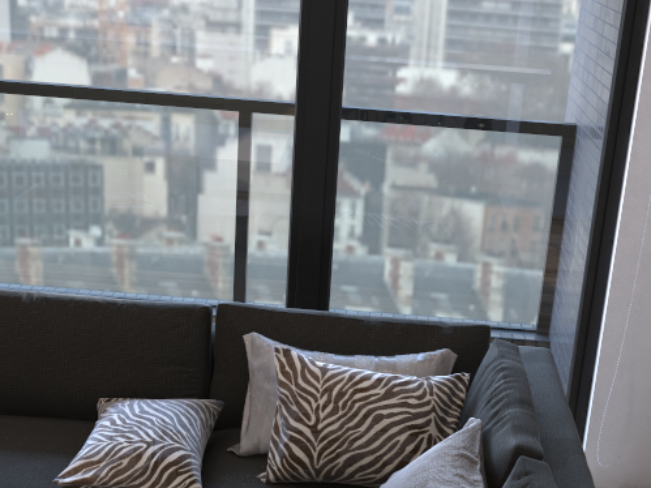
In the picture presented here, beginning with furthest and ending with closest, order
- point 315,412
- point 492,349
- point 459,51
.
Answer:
1. point 459,51
2. point 492,349
3. point 315,412

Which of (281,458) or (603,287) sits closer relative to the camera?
(281,458)

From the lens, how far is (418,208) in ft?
12.1

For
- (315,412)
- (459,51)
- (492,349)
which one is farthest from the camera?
(459,51)

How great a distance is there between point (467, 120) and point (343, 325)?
807 millimetres

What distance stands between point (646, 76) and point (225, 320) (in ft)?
4.70

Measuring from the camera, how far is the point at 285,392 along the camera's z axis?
294cm

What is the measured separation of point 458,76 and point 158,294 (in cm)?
119

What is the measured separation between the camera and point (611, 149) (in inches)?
141

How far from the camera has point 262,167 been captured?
3680mm

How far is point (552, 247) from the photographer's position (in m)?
3.69

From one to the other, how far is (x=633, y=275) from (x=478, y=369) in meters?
0.80

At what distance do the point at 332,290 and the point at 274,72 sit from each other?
2.35 ft

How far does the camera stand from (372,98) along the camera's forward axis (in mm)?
3601

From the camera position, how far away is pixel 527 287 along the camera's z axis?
3.73 meters

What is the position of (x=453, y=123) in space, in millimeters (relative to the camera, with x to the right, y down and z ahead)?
(395, -370, 3605)

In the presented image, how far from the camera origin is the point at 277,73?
3.60 m

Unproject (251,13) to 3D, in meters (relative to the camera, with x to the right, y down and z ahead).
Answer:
(-0.22, -0.69, 3.56)

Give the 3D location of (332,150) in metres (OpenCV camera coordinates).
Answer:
(0.02, -0.29, 3.63)

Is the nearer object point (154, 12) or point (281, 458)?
point (281, 458)

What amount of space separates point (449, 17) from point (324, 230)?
756 millimetres

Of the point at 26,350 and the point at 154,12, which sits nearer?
the point at 26,350

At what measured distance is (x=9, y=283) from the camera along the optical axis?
3843 millimetres
